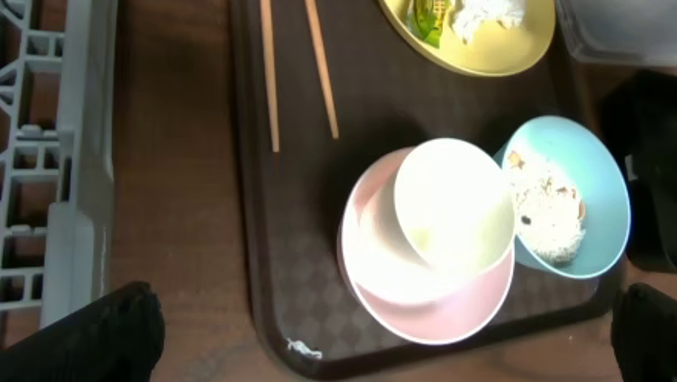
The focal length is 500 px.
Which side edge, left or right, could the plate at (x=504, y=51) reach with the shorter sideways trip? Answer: right
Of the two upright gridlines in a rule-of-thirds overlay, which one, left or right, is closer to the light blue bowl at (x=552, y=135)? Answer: right
